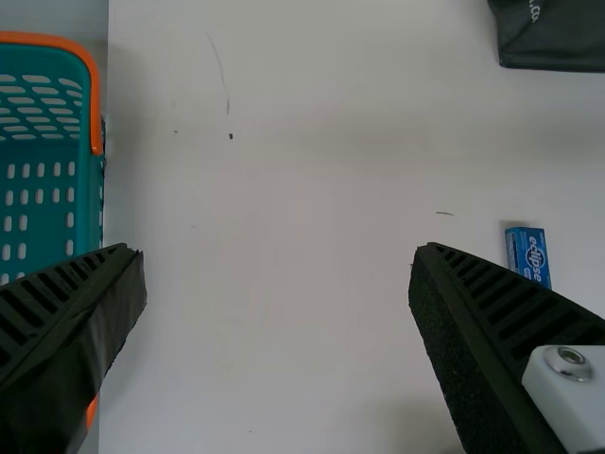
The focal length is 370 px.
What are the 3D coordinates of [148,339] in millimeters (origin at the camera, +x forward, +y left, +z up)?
(346, 145, -111)

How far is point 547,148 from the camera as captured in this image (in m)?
0.467

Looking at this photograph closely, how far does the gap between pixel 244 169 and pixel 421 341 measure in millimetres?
262

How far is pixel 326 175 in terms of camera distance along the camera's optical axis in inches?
16.17

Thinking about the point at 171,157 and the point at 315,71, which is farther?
the point at 315,71

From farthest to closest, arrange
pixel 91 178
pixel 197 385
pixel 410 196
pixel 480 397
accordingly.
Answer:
pixel 410 196
pixel 197 385
pixel 91 178
pixel 480 397

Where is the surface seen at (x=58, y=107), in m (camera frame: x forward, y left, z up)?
(0.428, 0.286, 0.133)

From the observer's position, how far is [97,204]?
33.7cm

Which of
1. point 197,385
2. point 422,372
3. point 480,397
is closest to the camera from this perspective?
point 480,397

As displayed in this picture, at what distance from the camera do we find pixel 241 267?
0.374 meters

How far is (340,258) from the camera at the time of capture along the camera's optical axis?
393 millimetres

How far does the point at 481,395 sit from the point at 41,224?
56.0 centimetres

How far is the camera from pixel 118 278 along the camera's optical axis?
9.6cm

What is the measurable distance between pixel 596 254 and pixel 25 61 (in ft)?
2.187

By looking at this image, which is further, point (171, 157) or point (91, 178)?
point (171, 157)

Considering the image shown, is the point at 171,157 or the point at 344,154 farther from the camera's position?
the point at 344,154

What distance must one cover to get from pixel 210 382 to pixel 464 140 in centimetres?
39.4

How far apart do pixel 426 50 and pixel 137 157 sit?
0.375 meters

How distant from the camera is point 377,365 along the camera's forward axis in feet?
1.231

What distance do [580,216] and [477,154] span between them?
0.152m

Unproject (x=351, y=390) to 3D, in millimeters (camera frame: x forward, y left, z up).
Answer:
(366, -48, -168)

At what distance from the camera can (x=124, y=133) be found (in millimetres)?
384

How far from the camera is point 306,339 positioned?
14.53 inches
